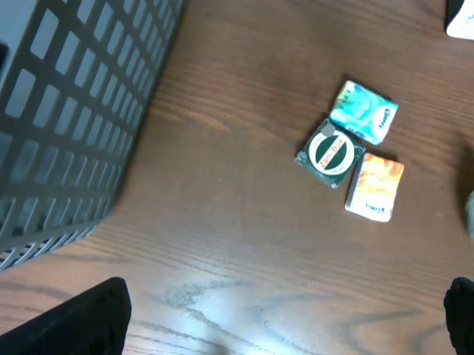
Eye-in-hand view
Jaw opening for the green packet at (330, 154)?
6.3 cm
